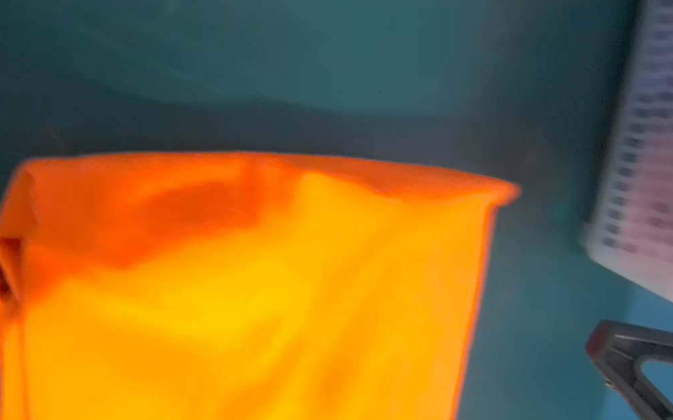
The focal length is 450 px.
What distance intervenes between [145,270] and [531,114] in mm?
292

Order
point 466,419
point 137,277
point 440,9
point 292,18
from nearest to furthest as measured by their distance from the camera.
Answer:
1. point 137,277
2. point 292,18
3. point 440,9
4. point 466,419

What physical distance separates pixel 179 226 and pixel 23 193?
0.044 metres

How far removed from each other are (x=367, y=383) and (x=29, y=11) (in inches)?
7.42

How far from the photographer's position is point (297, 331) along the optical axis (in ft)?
0.568

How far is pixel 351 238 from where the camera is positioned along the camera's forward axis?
179 millimetres

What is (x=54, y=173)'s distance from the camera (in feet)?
0.365

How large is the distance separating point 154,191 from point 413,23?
167mm

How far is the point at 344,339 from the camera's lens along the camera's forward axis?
0.630ft

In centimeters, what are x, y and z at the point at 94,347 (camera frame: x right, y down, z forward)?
(-7.0, 3.8, 12.0)

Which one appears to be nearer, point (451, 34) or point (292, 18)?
point (292, 18)

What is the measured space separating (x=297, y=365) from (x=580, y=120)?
31.4 cm

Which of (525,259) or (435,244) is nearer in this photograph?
(435,244)

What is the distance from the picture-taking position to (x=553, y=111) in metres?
0.360

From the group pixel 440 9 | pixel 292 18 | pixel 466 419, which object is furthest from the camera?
pixel 466 419

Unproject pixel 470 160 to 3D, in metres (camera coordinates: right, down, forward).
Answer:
(0.078, -0.029, 0.301)

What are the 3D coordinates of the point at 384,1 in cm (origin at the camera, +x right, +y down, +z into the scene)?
(2.1, -9.3, 22.2)

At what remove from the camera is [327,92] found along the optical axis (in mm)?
208

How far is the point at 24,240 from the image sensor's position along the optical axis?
10.8 centimetres

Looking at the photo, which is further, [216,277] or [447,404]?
[447,404]

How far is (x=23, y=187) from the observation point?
0.357 feet

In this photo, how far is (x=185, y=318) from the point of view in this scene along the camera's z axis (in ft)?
0.452

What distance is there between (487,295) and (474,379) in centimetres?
6.2
